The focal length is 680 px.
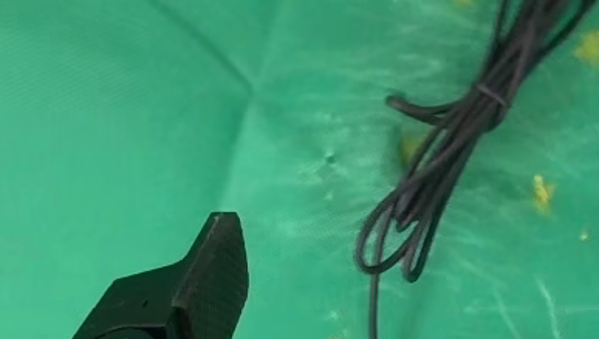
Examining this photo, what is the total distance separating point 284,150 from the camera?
0.250m

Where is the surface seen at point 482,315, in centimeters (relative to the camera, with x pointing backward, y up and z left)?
(-27.0, -6.0, -7.6)

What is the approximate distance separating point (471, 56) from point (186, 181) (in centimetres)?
11.3

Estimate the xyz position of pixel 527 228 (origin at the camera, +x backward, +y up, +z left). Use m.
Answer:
(-0.260, -0.024, -0.091)

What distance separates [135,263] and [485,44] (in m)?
0.151

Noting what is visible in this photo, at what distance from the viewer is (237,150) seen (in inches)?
9.81

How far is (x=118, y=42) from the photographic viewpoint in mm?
239

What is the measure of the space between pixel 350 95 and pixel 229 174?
0.052m

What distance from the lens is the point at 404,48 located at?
242mm

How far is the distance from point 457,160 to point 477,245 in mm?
42

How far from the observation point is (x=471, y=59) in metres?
0.244

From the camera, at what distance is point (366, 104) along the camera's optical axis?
247 millimetres

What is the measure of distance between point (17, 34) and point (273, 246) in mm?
110

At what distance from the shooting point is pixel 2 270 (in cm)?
25.5

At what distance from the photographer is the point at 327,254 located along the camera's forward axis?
26.0 centimetres

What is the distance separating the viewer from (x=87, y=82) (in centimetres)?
24.2

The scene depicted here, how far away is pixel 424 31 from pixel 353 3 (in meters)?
0.027

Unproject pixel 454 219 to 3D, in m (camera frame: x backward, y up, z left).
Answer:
(-0.259, -0.019, -0.061)
